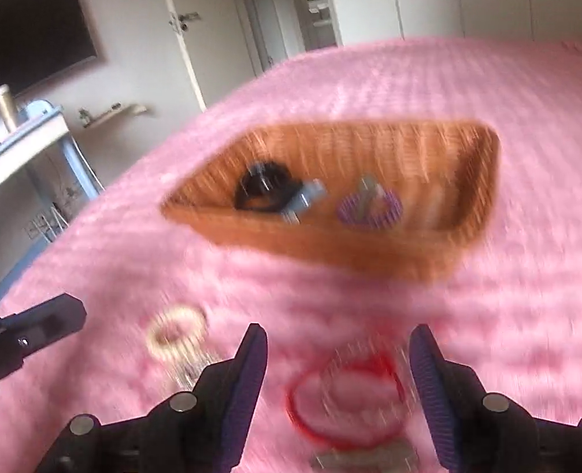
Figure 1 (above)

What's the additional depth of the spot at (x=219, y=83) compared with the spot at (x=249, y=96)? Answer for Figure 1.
approx. 150.7 centimetres
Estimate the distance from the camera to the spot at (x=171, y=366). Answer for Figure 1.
approx. 24.3 centimetres
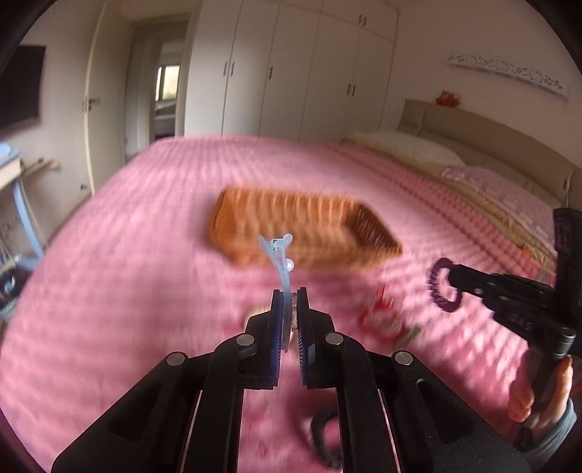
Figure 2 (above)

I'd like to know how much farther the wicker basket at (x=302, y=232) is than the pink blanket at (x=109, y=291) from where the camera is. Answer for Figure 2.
approx. 19.3 centimetres
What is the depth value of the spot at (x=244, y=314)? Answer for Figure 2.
approx. 25.0 centimetres
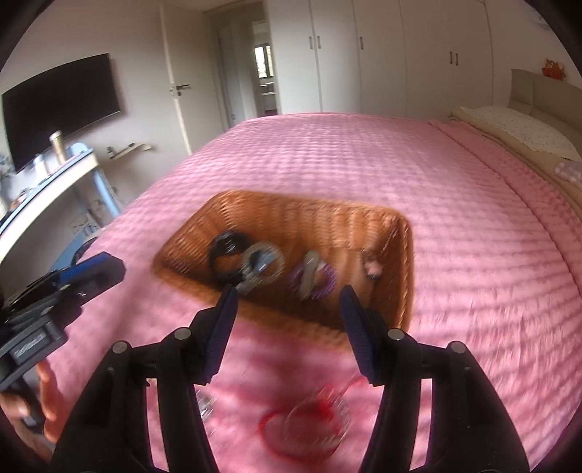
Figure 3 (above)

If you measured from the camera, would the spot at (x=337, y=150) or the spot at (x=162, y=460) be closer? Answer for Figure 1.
the spot at (x=162, y=460)
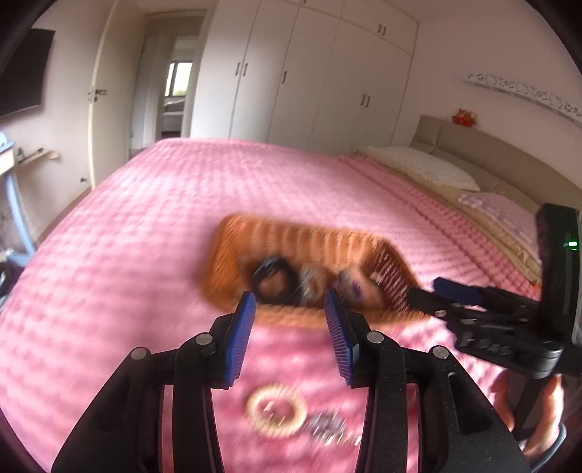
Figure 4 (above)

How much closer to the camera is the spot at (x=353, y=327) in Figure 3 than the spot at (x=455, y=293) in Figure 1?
14.0 centimetres
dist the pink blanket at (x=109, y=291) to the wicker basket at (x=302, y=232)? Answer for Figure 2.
approx. 33.7 centimetres
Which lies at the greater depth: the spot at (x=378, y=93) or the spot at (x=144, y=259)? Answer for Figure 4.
the spot at (x=378, y=93)
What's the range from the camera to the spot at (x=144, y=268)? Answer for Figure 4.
approx. 27.0 centimetres
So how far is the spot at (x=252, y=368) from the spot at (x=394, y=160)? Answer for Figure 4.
approx. 139.6 centimetres
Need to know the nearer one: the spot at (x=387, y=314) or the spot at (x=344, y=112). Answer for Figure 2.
the spot at (x=387, y=314)
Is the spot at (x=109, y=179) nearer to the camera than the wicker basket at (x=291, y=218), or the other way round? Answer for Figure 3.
the wicker basket at (x=291, y=218)
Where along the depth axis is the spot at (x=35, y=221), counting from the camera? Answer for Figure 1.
approx. 135.1 centimetres
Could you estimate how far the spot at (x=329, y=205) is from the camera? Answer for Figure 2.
approx. 44.5 centimetres
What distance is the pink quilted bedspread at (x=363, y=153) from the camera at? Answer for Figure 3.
approx. 58.4 centimetres
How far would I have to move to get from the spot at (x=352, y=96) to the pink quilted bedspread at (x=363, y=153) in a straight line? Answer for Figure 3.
approx. 142.8 centimetres
